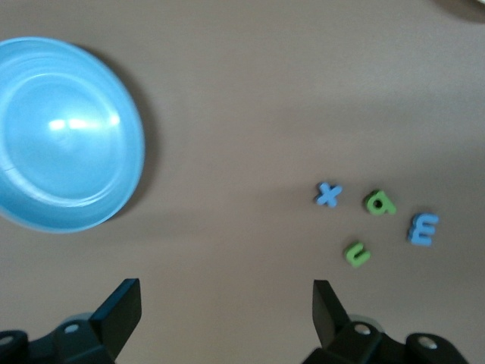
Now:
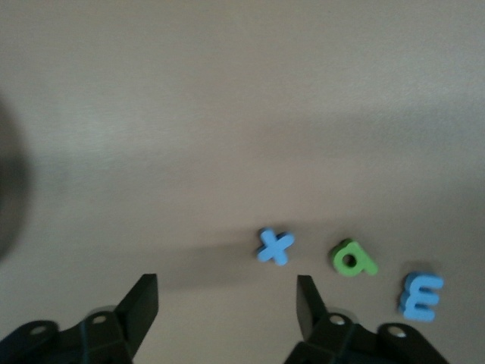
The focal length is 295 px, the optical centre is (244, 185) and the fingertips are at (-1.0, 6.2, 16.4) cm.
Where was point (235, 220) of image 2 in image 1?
[302, 176]
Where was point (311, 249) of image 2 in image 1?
[352, 196]
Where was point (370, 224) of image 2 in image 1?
[391, 180]
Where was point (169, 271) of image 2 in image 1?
[254, 212]
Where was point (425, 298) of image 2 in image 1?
[426, 230]
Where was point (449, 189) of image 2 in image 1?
[443, 155]
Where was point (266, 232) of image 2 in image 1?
[323, 184]
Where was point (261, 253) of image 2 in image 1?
[319, 199]
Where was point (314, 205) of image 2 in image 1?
[355, 166]
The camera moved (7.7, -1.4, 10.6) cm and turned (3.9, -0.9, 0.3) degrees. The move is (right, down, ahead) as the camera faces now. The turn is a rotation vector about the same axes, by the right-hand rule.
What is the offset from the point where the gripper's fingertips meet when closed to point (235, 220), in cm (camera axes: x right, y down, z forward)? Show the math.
In image 1: (302, 176)
Lens distortion: small
Without the rotation = (302, 176) rotated by (-3.9, 0.9, -0.3) degrees = (307, 196)
Parallax in x = 307 - 235 = 72 px
Pixels from centre = 307 - 244 = 63 px
Depth = (focal length · move right - pixels from centre · move ahead) / parallax = (295 · 7.7 - 63 · 10.6) / 72 = (2271.5 - 667.8) / 72 = 1603.7 / 72 = 22.3 cm
Right of the camera = (x - centre x) · depth / focal length = (235 - 244) · 22.3 / 295 = -0.7 cm
Down from the camera = (y - centre y) · depth / focal length = (220 - 185) · 22.3 / 295 = 2.6 cm
From the fingertips = (right, down, depth) - fingertips = (-0.7, 2.6, 22.3) - (-1.0, 6.2, 16.4) = (0.3, -3.6, 5.9) cm
Is that point where the fingertips would close? no
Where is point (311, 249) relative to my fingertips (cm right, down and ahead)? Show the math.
In image 1: (352, 196)
Lens distortion: small
Without the rotation = (352, 196) rotated by (-3.9, 0.9, -0.3) degrees = (358, 216)
Parallax in x = 358 - 311 = 47 px
Pixels from centre = 358 - 244 = 114 px
Depth = (focal length · move right - pixels from centre · move ahead) / parallax = (295 · 7.7 - 114 · 10.6) / 47 = (2271.5 - 1208.4) / 47 = 1063.1 / 47 = 22.6 cm
Right of the camera = (x - centre x) · depth / focal length = (311 - 244) · 22.6 / 295 = 5.1 cm
Down from the camera = (y - centre y) · depth / focal length = (249 - 185) · 22.6 / 295 = 4.9 cm
From the fingertips = (right, down, depth) - fingertips = (5.1, 4.9, 22.6) - (-1.0, 6.2, 16.4) = (6.1, -1.3, 6.2) cm
Is that point where the fingertips would close? no
